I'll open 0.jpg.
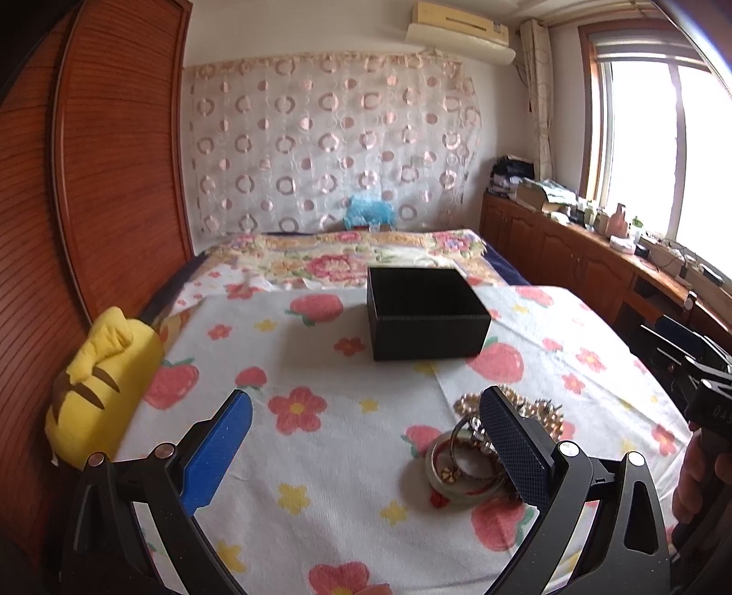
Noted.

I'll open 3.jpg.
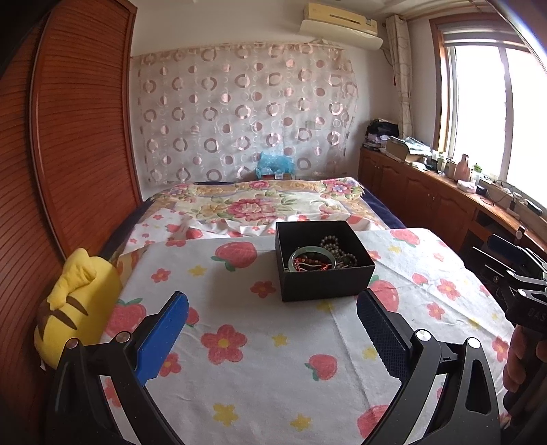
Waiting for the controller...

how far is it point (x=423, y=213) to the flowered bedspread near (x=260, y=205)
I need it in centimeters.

about 125.0 centimetres

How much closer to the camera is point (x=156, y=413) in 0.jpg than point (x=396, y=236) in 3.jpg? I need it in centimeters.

20.8 centimetres

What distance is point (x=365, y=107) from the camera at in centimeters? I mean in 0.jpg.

about 167.9 centimetres

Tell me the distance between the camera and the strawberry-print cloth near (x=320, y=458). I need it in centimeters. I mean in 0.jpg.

about 20.5 centimetres

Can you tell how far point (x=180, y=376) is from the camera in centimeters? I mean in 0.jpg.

about 26.8 centimetres

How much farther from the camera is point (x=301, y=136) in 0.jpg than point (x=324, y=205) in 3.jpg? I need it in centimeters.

50.5 centimetres

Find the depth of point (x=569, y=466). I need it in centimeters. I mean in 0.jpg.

about 5.1 centimetres

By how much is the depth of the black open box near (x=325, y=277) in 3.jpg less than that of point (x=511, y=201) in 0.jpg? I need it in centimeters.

154.1 centimetres

